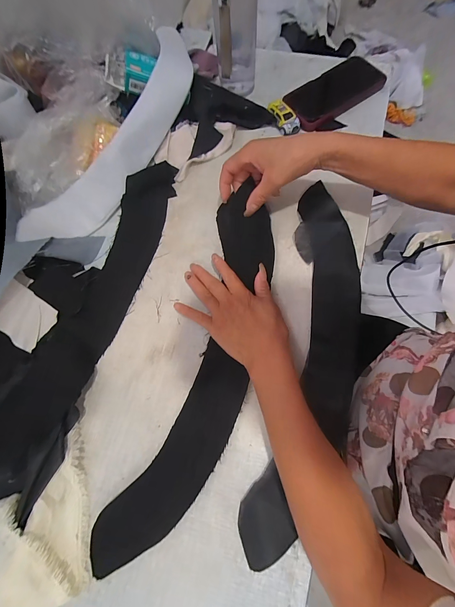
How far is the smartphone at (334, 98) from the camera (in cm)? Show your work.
Edge pixels: (301, 128), (383, 73)
Actual size across the line of sight ≈ 16.5 cm
Size in the image = √((383 - 301)² + (128 - 73)²) = 99 px
Focal length ≈ 270 px
Depth = focal length · actual size / size in the image = 270 · 16.5 / 99 = 45.0 cm
